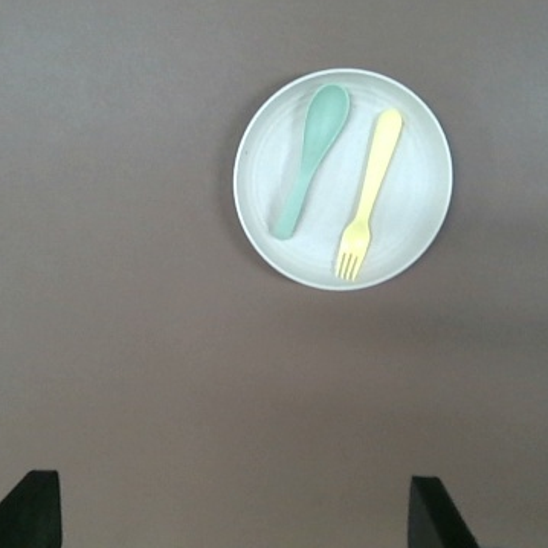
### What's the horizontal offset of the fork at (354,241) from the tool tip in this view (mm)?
right by 87

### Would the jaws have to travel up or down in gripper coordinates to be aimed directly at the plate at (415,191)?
up

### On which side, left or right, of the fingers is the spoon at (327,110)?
right

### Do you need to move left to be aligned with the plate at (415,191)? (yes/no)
no

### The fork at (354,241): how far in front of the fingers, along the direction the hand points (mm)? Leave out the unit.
408

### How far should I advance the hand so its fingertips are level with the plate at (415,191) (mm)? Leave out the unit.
407

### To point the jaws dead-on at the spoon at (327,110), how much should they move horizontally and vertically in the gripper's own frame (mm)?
right by 58, up by 186

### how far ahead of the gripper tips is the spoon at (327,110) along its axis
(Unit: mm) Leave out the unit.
383

